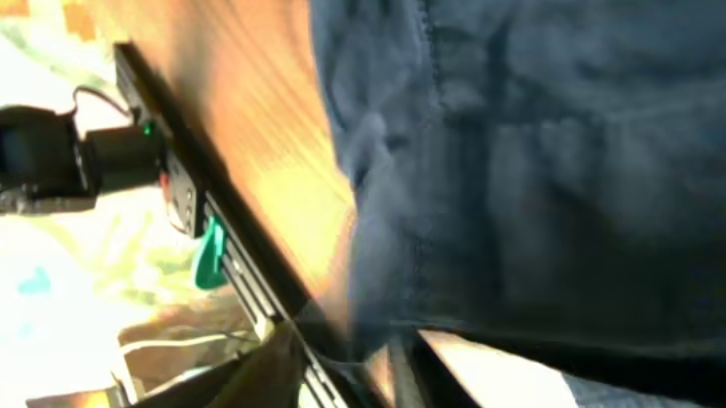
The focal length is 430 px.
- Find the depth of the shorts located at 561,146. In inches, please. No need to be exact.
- Looks like 5 inches.
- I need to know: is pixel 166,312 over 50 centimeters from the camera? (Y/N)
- Y.
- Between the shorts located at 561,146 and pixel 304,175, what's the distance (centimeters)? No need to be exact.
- ~16 centimeters
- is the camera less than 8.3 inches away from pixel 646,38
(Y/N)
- Y.
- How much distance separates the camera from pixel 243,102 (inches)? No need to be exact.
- Looks like 12 inches.
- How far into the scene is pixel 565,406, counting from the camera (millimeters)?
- Pixel 565,406 sits about 158 millimeters away.
